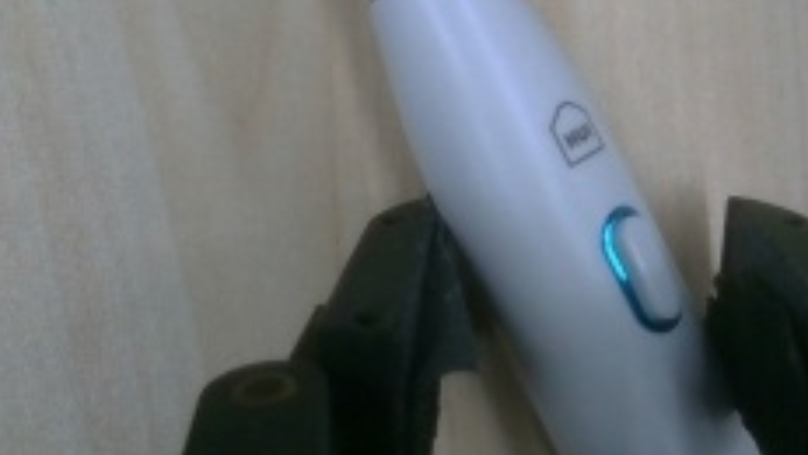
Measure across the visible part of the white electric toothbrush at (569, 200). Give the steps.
Actual span ≈ 2.1 cm
Edges: (467, 251), (627, 173)
Span in pixels = √((627 − 467)² + (251 − 173)²) = 178 px
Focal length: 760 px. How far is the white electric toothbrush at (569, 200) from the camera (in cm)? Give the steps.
Depth = focal length × actual span / span in pixels = 760 × 2.1 / 178 = 9.0 cm
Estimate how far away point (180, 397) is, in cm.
11.6
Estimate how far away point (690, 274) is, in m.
0.116
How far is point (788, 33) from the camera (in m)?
0.118
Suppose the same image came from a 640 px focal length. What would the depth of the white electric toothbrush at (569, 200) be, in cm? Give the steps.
Depth = focal length × actual span / span in pixels = 640 × 2.1 / 178 = 7.6 cm
